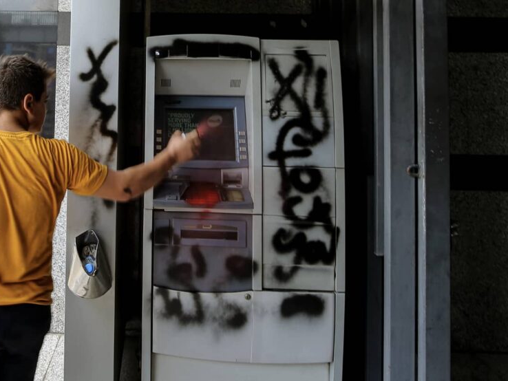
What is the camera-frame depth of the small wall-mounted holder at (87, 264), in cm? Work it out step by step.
Opposite edges: (93, 229), (81, 297)
Actual size across the view ≈ 32.3 cm
Size in the image = sqrt((93 - 81)^2 + (297 - 229)^2) = 69 px
Focal length ≈ 450 px
Depth = focal length * actual size / size in the image = 450 * 32.3 / 69 = 210.7 cm
